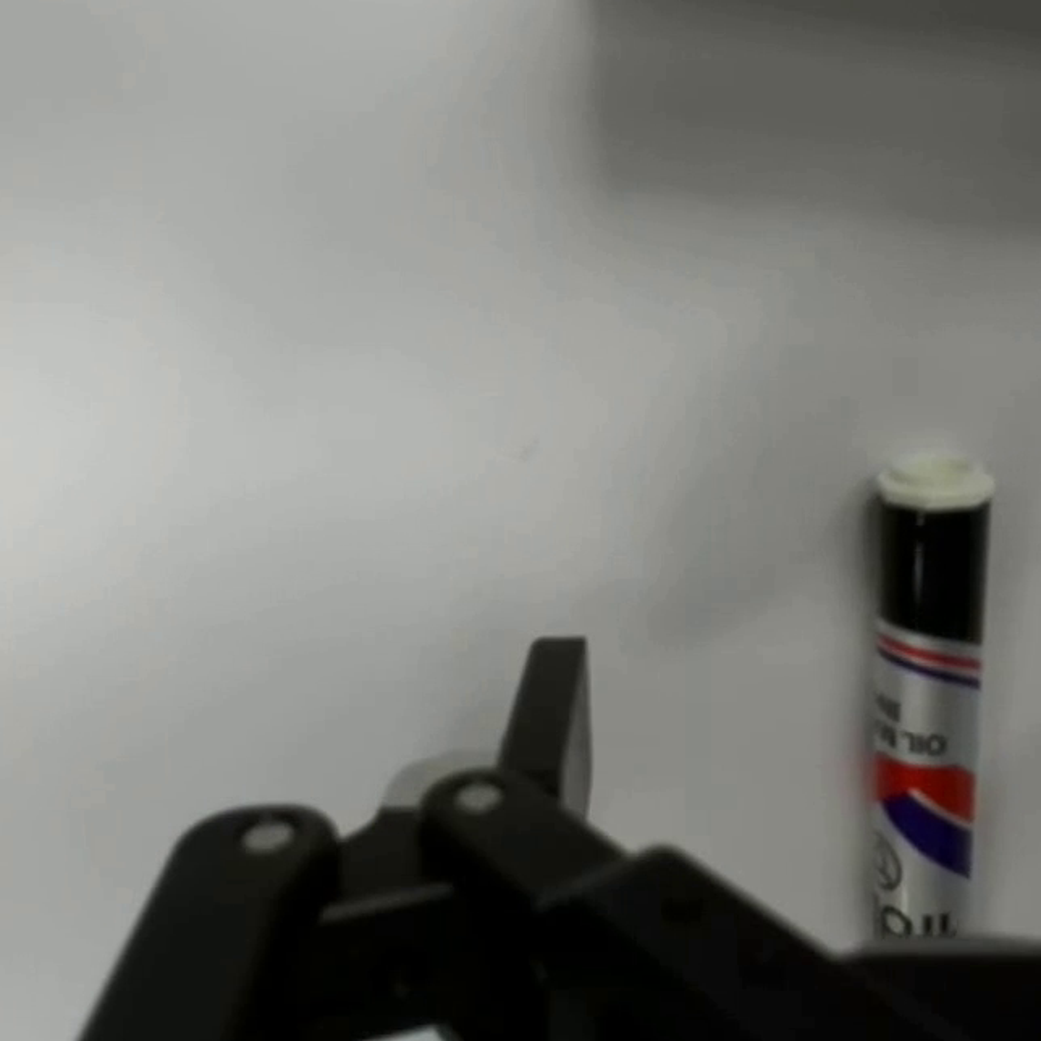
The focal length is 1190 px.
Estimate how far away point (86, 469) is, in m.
0.171
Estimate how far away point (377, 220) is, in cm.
16.1
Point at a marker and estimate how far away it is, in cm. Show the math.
Pixel: (933, 487)
Edges: (874, 694), (979, 698)
Size in pixels = sqrt((979 - 874)^2 + (698 - 694)^2) = 105 px
Actual size: about 1.5 cm
Depth = focal length * actual size / size in pixels = 1190 * 1.5 / 105 = 17.0 cm
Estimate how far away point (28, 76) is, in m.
0.153
